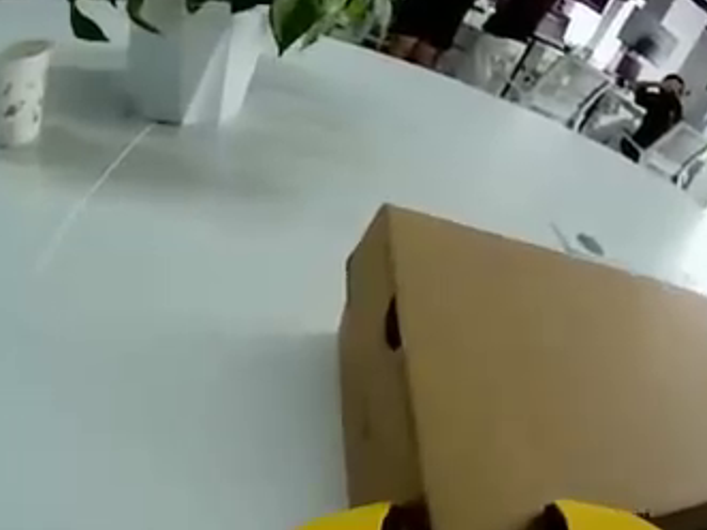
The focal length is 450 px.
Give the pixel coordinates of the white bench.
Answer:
(35, 355)

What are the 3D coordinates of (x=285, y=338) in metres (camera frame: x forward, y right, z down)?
(0.255, -0.040, 0.041)

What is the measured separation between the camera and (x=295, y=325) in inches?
10.40

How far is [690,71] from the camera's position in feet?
15.657

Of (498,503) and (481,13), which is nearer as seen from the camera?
(498,503)

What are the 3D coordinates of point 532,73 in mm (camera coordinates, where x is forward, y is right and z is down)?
(2438, 1025, -1206)

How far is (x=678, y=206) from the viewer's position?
83.9cm

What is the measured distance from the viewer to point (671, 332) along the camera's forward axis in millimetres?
185

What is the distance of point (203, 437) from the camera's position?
0.195 meters

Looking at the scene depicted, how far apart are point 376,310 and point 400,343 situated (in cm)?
3.0

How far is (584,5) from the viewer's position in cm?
267.3

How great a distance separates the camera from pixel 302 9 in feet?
0.932

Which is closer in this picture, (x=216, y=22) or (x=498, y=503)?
(x=498, y=503)

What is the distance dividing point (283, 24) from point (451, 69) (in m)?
2.799

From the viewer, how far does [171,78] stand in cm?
37.5

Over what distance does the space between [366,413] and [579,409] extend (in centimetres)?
8.0

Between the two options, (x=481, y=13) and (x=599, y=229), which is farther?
(x=481, y=13)

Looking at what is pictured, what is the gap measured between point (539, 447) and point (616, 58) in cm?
420.9
